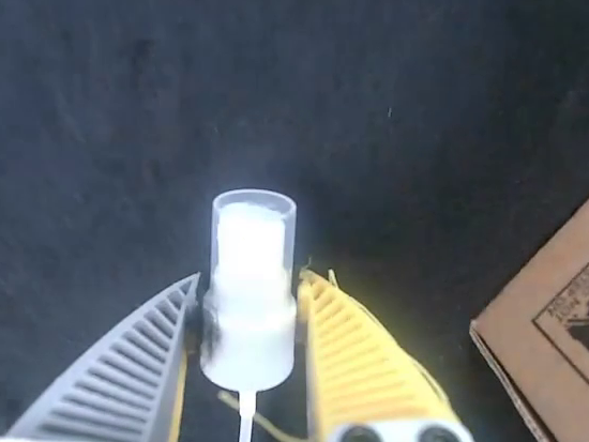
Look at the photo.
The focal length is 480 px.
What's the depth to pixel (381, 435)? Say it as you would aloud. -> eight centimetres
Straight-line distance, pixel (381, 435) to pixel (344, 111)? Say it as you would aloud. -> seven centimetres
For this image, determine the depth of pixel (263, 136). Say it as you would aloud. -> eleven centimetres
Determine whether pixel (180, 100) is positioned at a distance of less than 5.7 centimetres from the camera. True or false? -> false
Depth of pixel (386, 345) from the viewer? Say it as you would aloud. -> ten centimetres
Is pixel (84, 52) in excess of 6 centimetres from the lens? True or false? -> true
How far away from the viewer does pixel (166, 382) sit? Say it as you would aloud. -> nine centimetres
